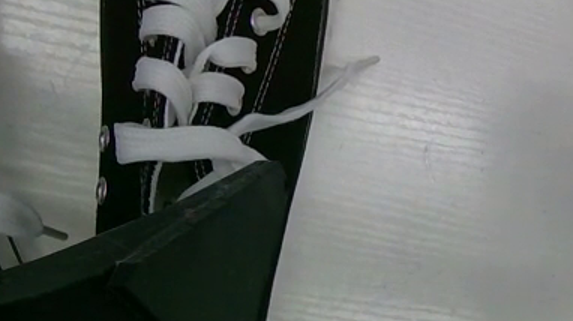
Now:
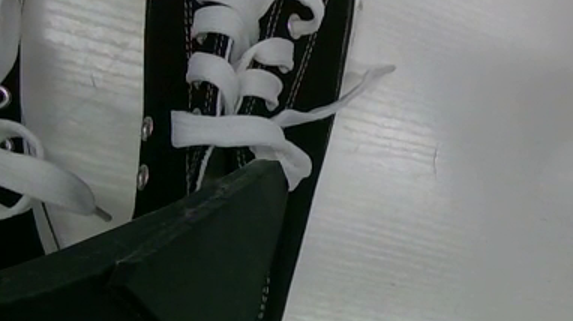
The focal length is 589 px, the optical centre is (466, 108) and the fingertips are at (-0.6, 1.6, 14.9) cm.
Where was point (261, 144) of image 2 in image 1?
[215, 156]
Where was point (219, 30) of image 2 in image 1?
[168, 32]
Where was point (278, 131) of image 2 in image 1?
[235, 140]
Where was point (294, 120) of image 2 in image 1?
[261, 124]
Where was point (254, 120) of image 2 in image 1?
[208, 130]
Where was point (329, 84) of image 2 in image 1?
[304, 81]
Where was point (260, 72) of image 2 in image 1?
[217, 76]
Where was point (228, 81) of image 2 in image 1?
[178, 88]
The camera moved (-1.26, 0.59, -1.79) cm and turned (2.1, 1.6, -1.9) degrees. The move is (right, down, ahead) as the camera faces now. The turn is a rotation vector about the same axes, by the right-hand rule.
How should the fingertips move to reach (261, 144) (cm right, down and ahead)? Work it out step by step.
Match in image 1: (215, 156)
Lens distortion: small
With the camera's turn undone = (215, 156) rotated by (-2.1, -1.6, 1.9) degrees = (193, 170)
Disparity in x = 193 - 261 = -68 px
Pixels from centre = 193 - 466 = -273 px
Depth = (focal length × move right - pixels from centre × move ahead) / disparity = (589 × (-1.26) - (-273) × (-1.79)) / (-68) = (-742.14 - 488.67) / (-68) = -1230.81 / (-68) = 18.1 cm
Right of the camera = (x - centre x) × depth / focal length = (261 - 466) × 18.1 / 589 = -6.3 cm
Down from the camera = (y - centre y) × depth / focal length = (144 - 108) × 18.1 / 589 = 1.1 cm
Offset = (right, down, depth) - fingertips = (-6.3, 1.1, 18.1) - (-0.6, 1.6, 14.9) = (-5.7, -0.5, 3.2) cm
Is that point where the fingertips would close? no
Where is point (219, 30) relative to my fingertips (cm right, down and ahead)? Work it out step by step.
Match in image 1: (168, 32)
Lens distortion: small
With the camera's turn undone = (168, 32) rotated by (-2.1, -1.6, 1.9) degrees = (151, 43)
Disparity in x = 151 - 219 = -68 px
Pixels from centre = 151 - 466 = -315 px
Depth = (focal length × move right - pixels from centre × move ahead) / disparity = (589 × (-1.26) - (-315) × (-1.79)) / (-68) = (-742.14 - 563.85) / (-68) = -1305.99 / (-68) = 19.2 cm
Right of the camera = (x - centre x) × depth / focal length = (219 - 466) × 19.2 / 589 = -8.1 cm
Down from the camera = (y - centre y) × depth / focal length = (30 - 108) × 19.2 / 589 = -2.5 cm
Offset = (right, down, depth) - fingertips = (-8.1, -2.5, 19.2) - (-0.6, 1.6, 14.9) = (-7.5, -4.1, 4.3) cm
Is that point where the fingertips would close? no
